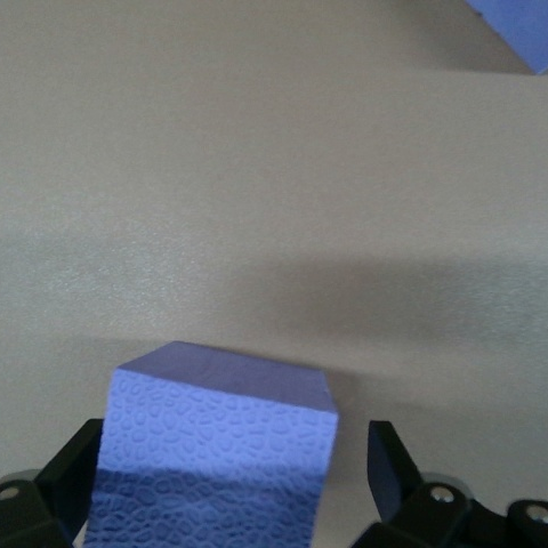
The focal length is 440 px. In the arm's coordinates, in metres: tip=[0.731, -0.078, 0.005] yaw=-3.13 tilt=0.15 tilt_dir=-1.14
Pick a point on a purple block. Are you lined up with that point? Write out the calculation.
Purple block: pixel (212, 462)
Where the gripper would land: (239, 446)
Error right in the image ~ -0.001 m
Error up in the image ~ 0.013 m, ignoring height (the point only appears below the landing spot because of the viewpoint)
Image right, in the arm's axes = (cos(yaw), sin(yaw)) = (cos(-3.13), sin(-3.13)) = (-1.000, -0.012)
Image up, in the arm's axes = (-sin(yaw), cos(yaw)) = (0.012, -1.000)
Move = error right * image right + error up * image up = -0.001 * (-1.000, -0.012) + 0.013 * (0.012, -1.000) = (0.001, -0.013) m
Target = tip + move = (0.731, -0.078) + (0.001, -0.013) = (0.732, -0.091) m
Length of the move = sqrt(0.001**2 + (-0.013)**2) = 0.013 m
Lined up (within 0.02 m)? 0.013 < 0.02, so yes
